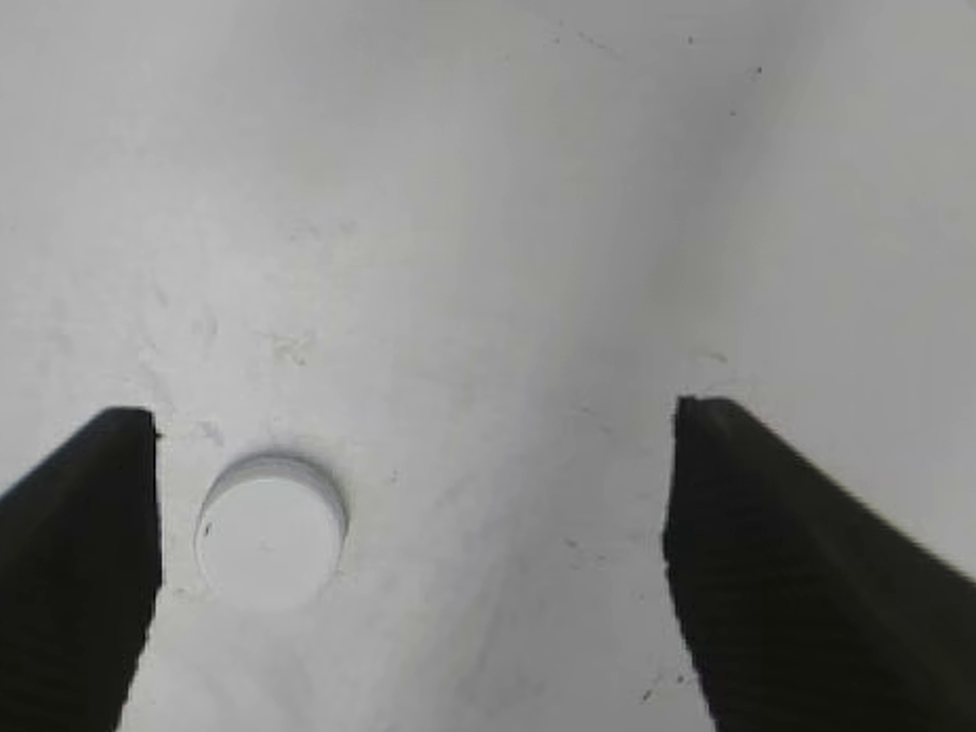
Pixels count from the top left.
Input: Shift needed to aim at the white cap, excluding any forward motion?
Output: Left 0.04 m and down 0.10 m.
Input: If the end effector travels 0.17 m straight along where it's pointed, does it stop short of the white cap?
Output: No.
